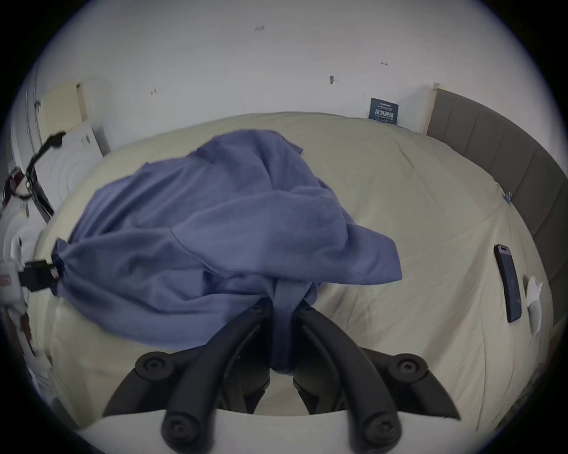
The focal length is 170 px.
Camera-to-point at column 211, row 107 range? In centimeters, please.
About 68.2 centimeters from the camera.
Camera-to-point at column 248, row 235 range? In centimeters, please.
About 12.2 centimeters from the camera.
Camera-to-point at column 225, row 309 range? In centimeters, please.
About 11.0 centimeters from the camera.
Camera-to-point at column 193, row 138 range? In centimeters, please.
About 44.6 centimeters from the camera.
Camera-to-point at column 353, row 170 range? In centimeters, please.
About 26.2 centimeters from the camera.
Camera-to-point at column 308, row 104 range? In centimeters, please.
About 68.6 centimeters from the camera.
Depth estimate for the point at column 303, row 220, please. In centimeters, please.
I'd say 12.2 centimeters.
